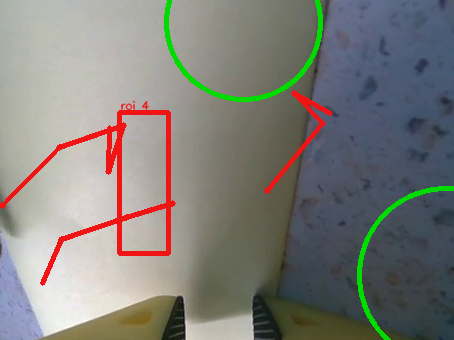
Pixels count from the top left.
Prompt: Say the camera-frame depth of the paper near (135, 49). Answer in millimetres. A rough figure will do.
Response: 73

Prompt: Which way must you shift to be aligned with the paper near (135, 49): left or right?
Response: left

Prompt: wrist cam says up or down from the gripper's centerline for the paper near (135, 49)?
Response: up

